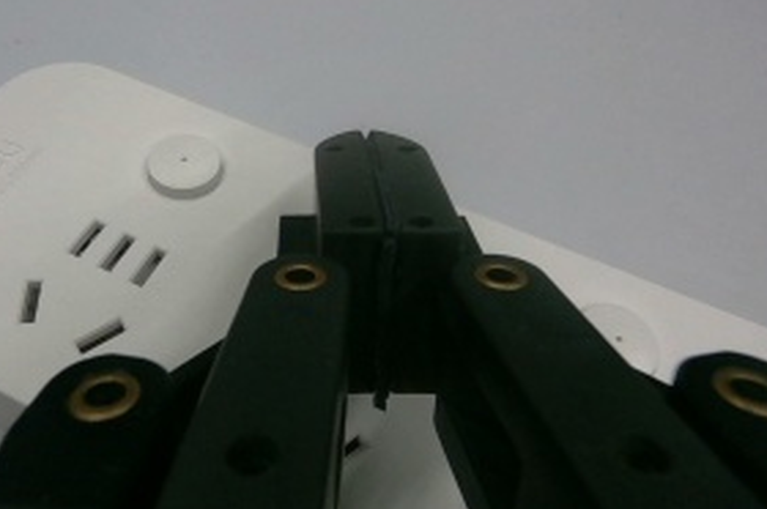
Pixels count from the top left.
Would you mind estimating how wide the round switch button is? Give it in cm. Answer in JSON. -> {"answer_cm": 1.4}
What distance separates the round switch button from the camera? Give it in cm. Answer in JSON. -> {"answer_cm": 11.4}
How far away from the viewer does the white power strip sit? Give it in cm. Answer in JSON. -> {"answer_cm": 10.2}
